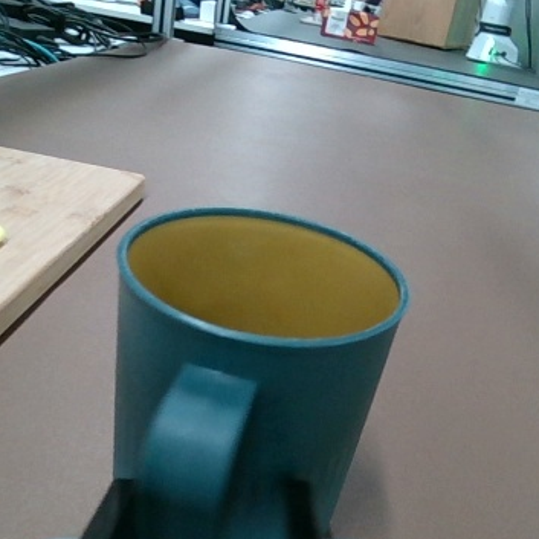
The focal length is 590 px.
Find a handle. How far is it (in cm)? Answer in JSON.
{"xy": [206, 406], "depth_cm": 12.2}
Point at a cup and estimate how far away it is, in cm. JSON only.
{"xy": [258, 318], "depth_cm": 21.0}
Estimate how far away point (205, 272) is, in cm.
19.8
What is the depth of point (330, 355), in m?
0.131
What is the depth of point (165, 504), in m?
0.120
